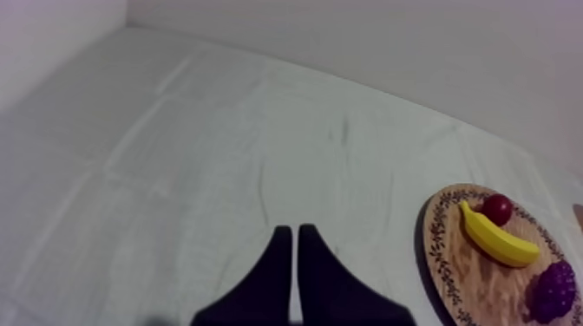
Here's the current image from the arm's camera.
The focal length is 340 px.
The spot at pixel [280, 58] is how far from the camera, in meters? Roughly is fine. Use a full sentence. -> In this image, the depth of the spot at pixel [280, 58] is roughly 0.66 m.
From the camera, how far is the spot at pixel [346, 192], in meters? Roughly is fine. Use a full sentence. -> The camera is separated from the spot at pixel [346, 192] by 0.42 m.
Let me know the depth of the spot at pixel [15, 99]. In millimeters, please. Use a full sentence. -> In this image, the depth of the spot at pixel [15, 99] is roughly 385 mm.
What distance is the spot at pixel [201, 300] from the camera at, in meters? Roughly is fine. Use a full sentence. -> The depth of the spot at pixel [201, 300] is 0.27 m.
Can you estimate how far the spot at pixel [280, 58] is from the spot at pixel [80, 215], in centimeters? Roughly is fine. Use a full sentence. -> Taking depth into account, the spot at pixel [80, 215] and the spot at pixel [280, 58] are 49 cm apart.
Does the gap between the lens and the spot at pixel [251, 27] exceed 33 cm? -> yes
